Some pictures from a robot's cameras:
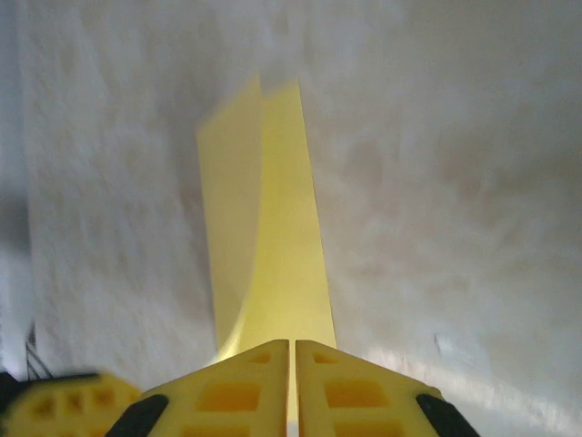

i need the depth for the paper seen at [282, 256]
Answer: 21.2 cm
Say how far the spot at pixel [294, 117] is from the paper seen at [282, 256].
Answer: 7.9 cm
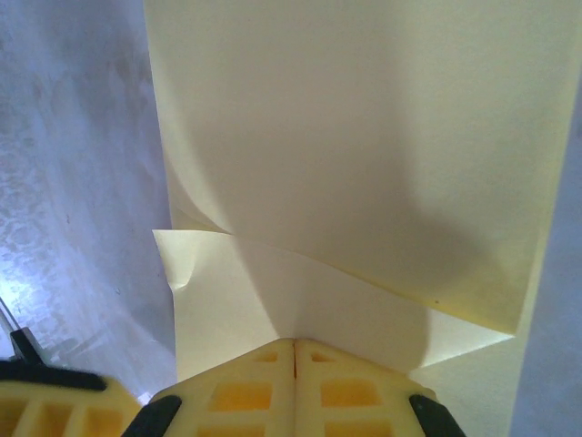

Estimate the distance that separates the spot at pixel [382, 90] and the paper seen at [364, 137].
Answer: 0.9 cm
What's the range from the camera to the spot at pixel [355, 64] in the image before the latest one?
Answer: 17.2 cm
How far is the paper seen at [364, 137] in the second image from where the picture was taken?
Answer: 6.7 cm
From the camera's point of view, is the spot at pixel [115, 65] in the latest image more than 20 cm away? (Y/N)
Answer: N
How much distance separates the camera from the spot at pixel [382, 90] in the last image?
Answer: 6.3 cm
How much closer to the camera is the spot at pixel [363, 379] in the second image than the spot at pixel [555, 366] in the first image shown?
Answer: 5.7 cm
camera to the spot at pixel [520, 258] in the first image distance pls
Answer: 13.2 cm
